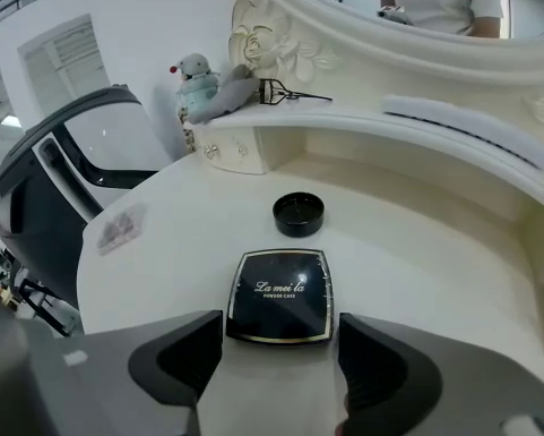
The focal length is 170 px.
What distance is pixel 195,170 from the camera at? 33.7 centimetres
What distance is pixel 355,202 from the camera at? 18.2 centimetres
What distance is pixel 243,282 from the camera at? 11.0 centimetres
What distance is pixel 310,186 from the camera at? 21.9 centimetres
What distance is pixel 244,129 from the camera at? 21.6 centimetres
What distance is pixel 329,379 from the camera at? 7.1 centimetres
